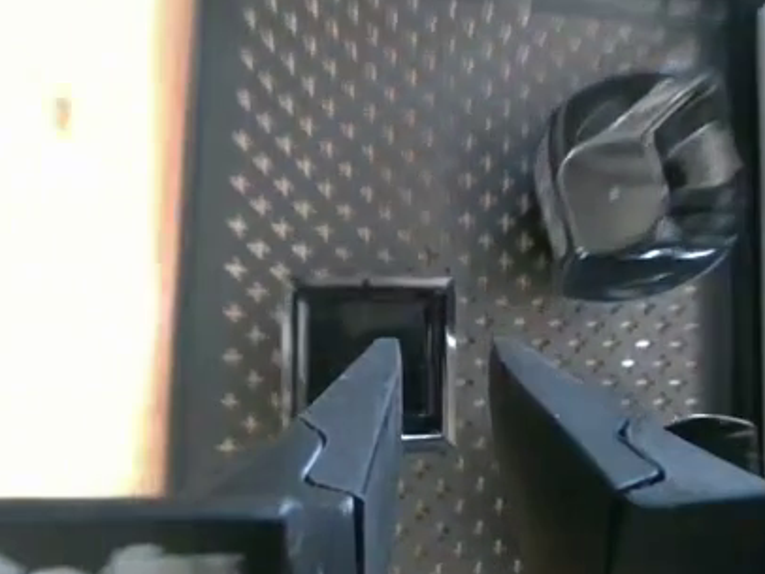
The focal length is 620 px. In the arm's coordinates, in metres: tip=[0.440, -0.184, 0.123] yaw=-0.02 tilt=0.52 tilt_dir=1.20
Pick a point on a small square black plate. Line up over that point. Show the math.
Small square black plate: at (347, 311)
Going straight down, the gripper lands at: (363, 358)
Gap right in the picture ~ -0.006 m
Gap up in the picture ~ 0.018 m
Picture right, in the arm's axes = (cos(yaw), sin(yaw)) = (cos(-0.02), sin(-0.02)) = (1.000, -0.020)
Picture up, in the arm's axes = (-sin(yaw), cos(yaw)) = (0.020, 1.000)
Move = gap right * picture right + gap up * picture up = -0.006 * (1.000, -0.020) + 0.018 * (0.020, 1.000) = (-0.006, 0.018) m
Target = tip + move = (0.440, -0.184) + (-0.006, 0.018) = (0.434, -0.166) m
Length of the move = sqrt((-0.006)**2 + 0.018**2) = 0.019 m
Lined up before moving (within 0.02 m)? 0.019 < 0.02, so yes
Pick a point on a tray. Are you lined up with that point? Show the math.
Tray: at (396, 51)
Going straight down, the gripper lands at: (363, 358)
Gap right in the picture ~ 0.012 m
Gap up in the picture ~ 0.120 m
Picture right, in the arm's axes = (cos(yaw), sin(yaw)) = (cos(-0.02), sin(-0.02)) = (1.000, -0.020)
Picture up, in the arm's axes = (-sin(yaw), cos(yaw)) = (0.020, 1.000)
Move = gap right * picture right + gap up * picture up = 0.012 * (1.000, -0.020) + 0.120 * (0.020, 1.000) = (0.014, 0.120) m
Target = tip + move = (0.440, -0.184) + (0.014, 0.120) = (0.454, -0.064) m
Length of the move = sqrt(0.014**2 + 0.120**2) = 0.121 m
Lined up (within 0.02 m)? 0.121 >= 0.02, so no
